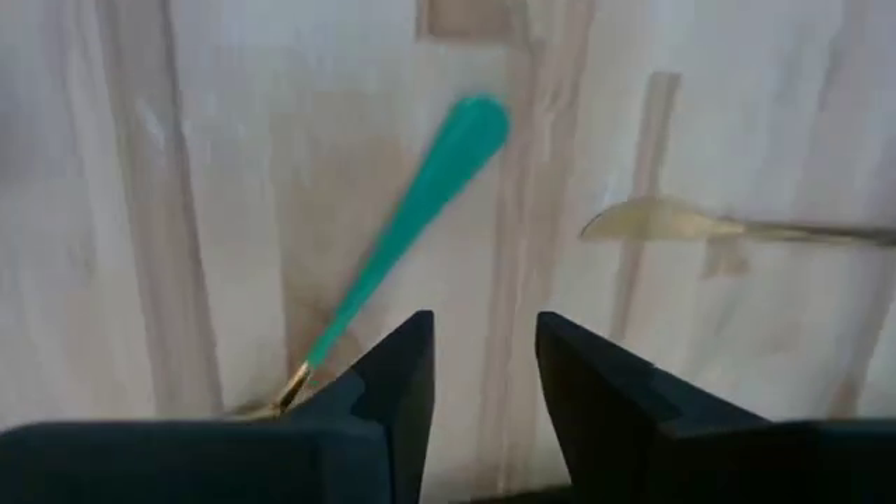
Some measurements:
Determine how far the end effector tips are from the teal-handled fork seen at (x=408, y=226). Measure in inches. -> Straight-line range from the fingertips to the teal-handled fork seen at (x=408, y=226): 2.6in.
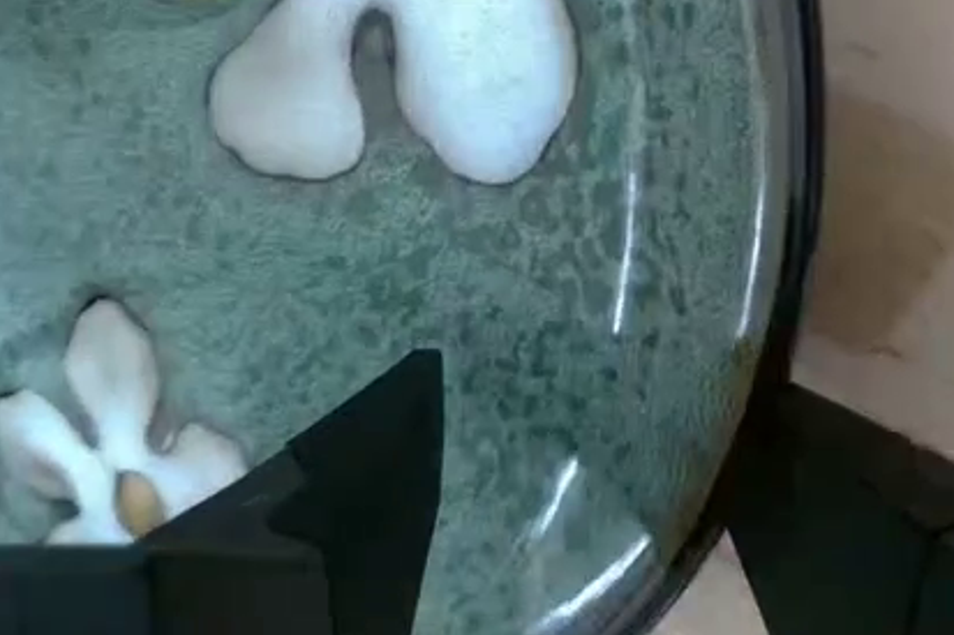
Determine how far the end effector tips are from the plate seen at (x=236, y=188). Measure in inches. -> Straight-line range from the fingertips to the plate seen at (x=236, y=188): 2.6in.
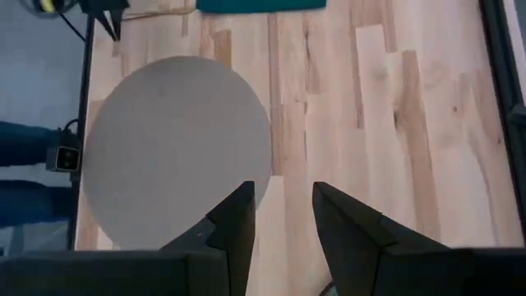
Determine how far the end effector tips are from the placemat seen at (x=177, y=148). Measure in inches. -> Straight-line range from the fingertips to the placemat seen at (x=177, y=148): 16.1in.
